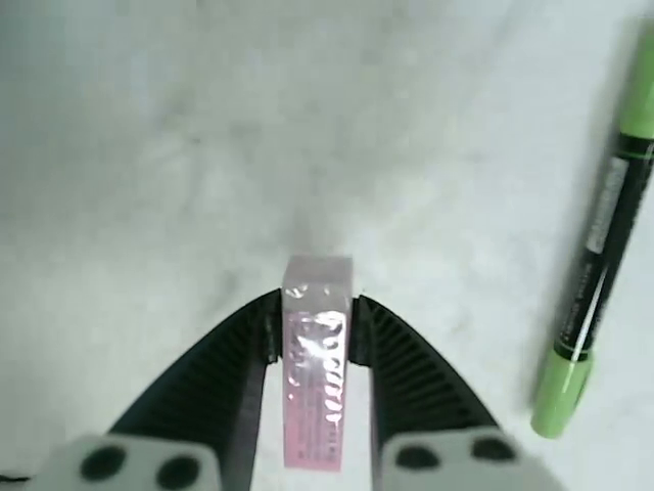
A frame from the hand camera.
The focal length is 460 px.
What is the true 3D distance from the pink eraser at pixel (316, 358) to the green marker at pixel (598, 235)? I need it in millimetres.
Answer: Approx. 95mm.
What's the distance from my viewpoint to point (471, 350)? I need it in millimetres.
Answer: Approx. 170mm.
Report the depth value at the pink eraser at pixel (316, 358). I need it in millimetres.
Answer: Approx. 126mm.
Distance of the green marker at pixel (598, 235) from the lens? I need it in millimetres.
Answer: Approx. 144mm.
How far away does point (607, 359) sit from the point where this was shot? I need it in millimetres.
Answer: Approx. 168mm.
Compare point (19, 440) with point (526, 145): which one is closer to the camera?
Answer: Point (526, 145).
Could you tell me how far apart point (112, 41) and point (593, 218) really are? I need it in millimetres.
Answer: Approx. 151mm.
